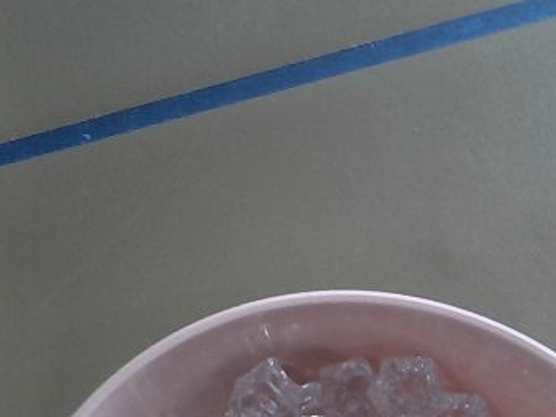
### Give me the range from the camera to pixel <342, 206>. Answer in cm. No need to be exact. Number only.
31

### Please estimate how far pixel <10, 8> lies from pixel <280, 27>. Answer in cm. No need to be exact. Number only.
12

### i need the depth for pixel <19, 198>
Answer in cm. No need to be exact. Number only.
32

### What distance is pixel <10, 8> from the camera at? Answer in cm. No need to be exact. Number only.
33

